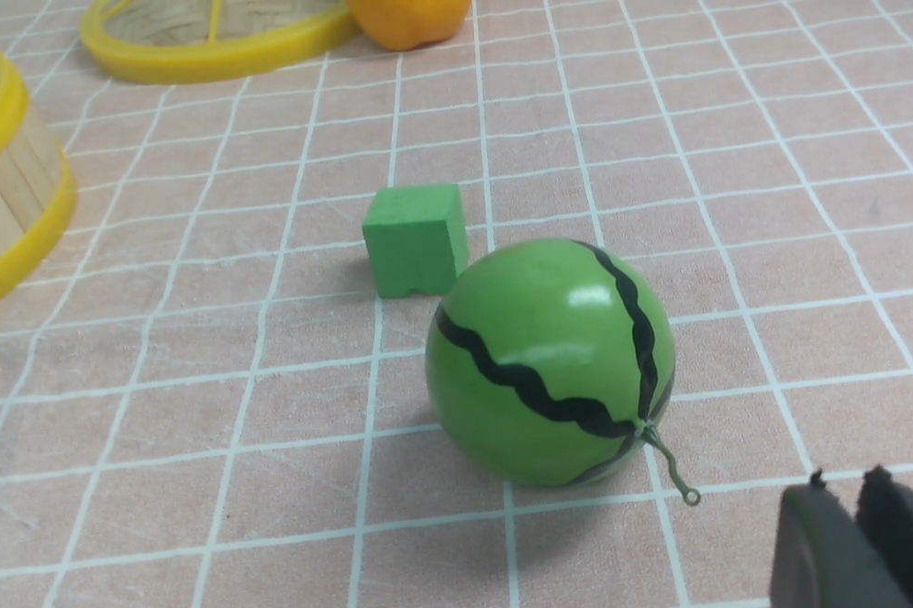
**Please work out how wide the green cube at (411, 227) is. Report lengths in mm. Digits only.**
41

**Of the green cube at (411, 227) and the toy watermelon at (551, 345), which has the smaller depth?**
toy watermelon

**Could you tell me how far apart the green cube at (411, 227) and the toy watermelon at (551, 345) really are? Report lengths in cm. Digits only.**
12.1

